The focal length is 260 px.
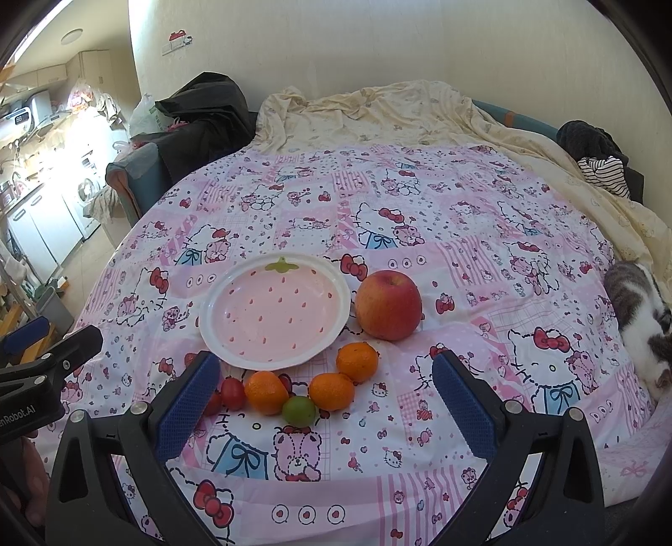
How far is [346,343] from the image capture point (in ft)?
0.974

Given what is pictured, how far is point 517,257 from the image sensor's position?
0.342 meters

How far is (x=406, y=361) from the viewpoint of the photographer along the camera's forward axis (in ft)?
0.871

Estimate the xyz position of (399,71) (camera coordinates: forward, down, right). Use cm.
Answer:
(115.9, -127.7, 45.5)

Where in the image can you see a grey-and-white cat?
(641, 319)

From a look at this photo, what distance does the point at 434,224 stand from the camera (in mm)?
432

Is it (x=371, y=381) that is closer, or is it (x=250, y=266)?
(x=371, y=381)

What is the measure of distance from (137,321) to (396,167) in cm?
67.1

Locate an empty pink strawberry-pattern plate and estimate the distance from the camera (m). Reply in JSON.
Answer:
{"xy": [275, 313], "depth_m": 0.345}

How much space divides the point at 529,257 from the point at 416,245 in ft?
0.684

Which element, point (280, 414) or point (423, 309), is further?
point (423, 309)

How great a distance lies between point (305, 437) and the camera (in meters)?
0.206

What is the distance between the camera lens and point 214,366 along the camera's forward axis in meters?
0.104

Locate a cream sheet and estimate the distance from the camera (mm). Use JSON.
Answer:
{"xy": [378, 114], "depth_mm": 1150}

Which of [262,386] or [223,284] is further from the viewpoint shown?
[223,284]

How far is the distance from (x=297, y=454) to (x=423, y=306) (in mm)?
233

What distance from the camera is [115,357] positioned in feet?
0.856

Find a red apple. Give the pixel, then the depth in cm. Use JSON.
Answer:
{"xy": [389, 305], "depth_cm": 27.0}

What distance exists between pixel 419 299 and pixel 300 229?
25.7cm

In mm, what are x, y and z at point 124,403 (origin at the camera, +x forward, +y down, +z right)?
(230, 162, -262)

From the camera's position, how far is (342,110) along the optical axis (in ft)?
3.908
